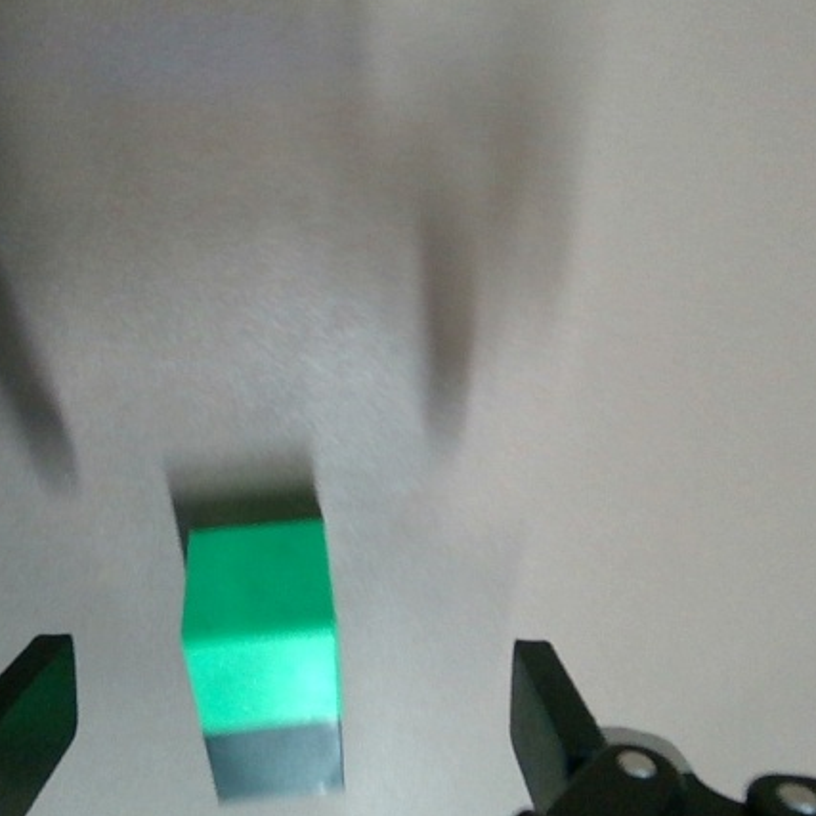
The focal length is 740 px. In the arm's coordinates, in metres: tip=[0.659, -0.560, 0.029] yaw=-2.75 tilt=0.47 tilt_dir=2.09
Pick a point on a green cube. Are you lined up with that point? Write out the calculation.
Green cube: at (260, 631)
Going straight down, the gripper lands at: (295, 685)
Offset right in the image: about -0.005 m
Offset up in the image: about 0.024 m
Image right, in the arm's axes = (cos(yaw), sin(yaw)) = (cos(-2.75), sin(-2.75)) = (-0.924, -0.382)
Image up, in the arm's axes = (-sin(yaw), cos(yaw)) = (0.382, -0.924)
Move = offset right * image right + offset up * image up = -0.005 * (-0.924, -0.382) + 0.024 * (0.382, -0.924) = (0.014, -0.020) m
Goal = tip + move = (0.659, -0.560) + (0.014, -0.020) = (0.673, -0.580) m
Distance to move = sqrt(0.014^2 + (-0.020)^2) = 0.024 m
Lined up (within 0.02 m)? 0.024 >= 0.02, so no
